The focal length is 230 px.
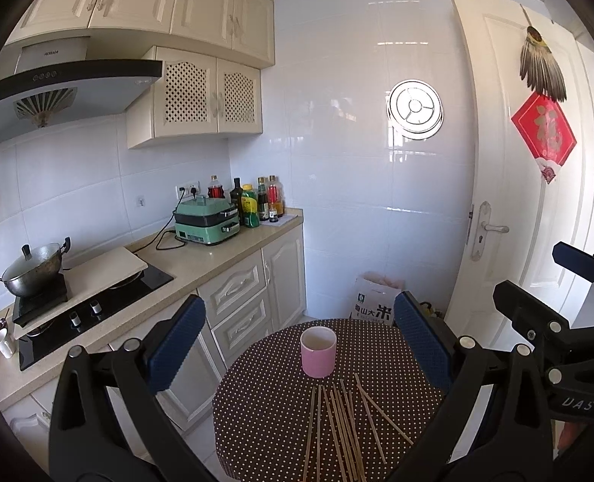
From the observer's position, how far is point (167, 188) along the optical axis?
1.153 metres

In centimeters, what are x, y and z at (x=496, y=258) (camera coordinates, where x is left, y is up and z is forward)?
(-81.5, -8.4, 69.8)

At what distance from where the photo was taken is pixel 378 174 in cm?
109.8

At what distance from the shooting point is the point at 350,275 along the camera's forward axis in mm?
1390

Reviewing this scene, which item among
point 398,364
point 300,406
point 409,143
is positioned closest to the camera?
point 300,406

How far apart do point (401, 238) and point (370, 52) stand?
1004 mm

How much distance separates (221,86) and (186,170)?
1.759 ft

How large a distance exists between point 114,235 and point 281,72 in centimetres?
129.7

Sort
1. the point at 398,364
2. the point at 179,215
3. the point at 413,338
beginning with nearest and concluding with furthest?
the point at 413,338, the point at 398,364, the point at 179,215

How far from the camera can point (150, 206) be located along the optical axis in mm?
1086

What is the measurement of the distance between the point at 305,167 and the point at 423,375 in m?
1.160

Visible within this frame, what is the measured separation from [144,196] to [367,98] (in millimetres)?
1262

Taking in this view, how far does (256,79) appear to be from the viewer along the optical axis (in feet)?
3.828

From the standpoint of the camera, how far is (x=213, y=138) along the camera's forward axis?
1248mm

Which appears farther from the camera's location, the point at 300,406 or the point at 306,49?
the point at 306,49

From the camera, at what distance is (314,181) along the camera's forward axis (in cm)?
129.3

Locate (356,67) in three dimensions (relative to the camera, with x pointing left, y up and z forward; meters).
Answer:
(-0.302, 0.876, 0.918)

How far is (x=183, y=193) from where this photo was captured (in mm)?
1241

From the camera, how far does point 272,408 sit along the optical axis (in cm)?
41.1

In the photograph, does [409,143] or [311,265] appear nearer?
[409,143]

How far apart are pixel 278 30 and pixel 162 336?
160.9 cm

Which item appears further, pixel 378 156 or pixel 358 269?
pixel 358 269

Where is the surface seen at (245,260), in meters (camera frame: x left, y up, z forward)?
(0.227, -0.085, 1.014)
